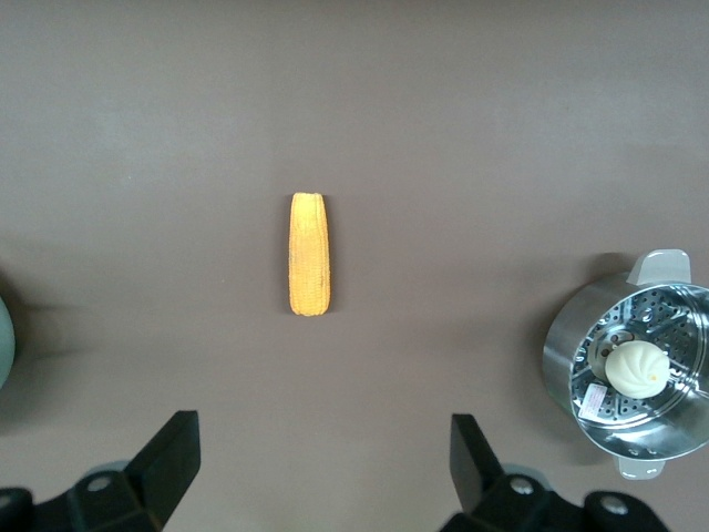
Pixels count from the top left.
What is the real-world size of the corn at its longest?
Around 15 centimeters
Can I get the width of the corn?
Around 5 centimeters
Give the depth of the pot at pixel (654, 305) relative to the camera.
Around 59 centimeters
